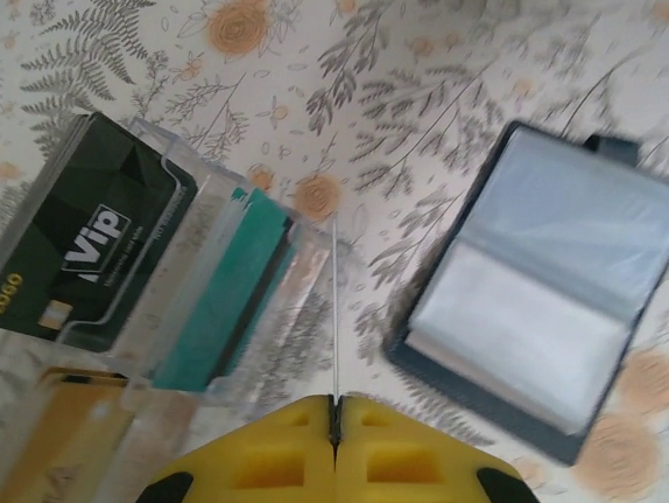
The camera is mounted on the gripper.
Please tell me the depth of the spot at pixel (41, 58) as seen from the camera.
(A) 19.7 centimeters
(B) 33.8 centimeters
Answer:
B
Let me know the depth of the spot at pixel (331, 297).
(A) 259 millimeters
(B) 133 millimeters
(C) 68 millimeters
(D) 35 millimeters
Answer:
A
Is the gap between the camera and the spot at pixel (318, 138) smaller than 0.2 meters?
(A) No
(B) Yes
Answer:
A
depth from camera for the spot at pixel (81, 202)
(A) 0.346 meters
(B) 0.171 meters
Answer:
B
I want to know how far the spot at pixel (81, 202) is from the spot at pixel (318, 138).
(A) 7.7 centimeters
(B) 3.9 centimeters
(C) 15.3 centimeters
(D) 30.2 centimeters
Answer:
C
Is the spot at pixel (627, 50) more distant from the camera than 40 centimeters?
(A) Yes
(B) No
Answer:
B
